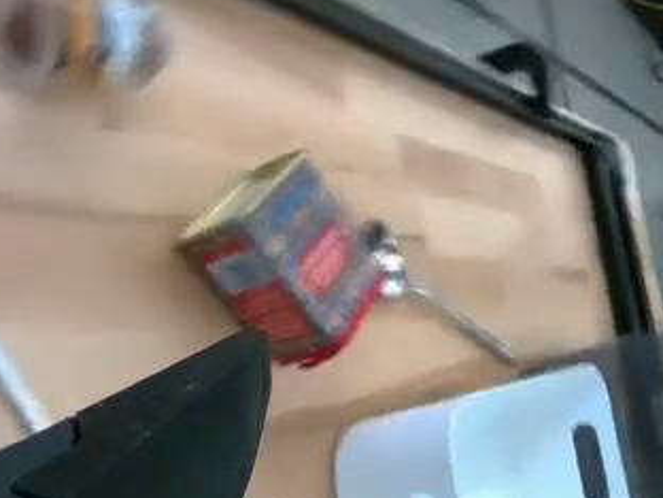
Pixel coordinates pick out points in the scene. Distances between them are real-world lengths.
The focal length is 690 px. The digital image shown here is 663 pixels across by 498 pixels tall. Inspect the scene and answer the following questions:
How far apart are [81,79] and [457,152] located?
0.312 meters

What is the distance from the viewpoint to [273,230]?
0.311 m

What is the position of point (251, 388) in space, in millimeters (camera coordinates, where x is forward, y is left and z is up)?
(103, 11, -20)

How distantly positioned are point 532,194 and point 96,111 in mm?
413

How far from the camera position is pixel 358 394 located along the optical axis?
15.33 inches

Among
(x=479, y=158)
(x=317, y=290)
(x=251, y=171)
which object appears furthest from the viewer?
(x=479, y=158)

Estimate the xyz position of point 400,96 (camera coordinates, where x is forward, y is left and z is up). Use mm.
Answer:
(493, -51, 109)

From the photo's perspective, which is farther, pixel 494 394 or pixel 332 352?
pixel 494 394

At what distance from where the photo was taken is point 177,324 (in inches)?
12.59

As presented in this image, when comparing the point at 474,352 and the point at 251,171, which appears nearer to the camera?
the point at 251,171

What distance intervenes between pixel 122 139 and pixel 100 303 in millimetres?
75

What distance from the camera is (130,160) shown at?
1.059 feet

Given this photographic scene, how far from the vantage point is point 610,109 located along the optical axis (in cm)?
350.3

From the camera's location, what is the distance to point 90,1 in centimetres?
27.9

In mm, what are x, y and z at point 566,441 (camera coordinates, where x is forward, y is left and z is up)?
(459, -162, -134)

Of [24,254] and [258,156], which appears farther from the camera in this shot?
[258,156]

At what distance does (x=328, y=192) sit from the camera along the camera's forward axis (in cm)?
34.3

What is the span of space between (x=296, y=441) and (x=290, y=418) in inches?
0.47

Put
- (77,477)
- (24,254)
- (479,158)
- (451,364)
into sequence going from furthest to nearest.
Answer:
(479,158), (451,364), (24,254), (77,477)

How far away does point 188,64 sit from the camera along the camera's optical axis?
0.359 m

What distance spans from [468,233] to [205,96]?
239 millimetres

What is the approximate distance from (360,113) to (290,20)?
73 millimetres

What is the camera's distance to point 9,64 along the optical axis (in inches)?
11.47
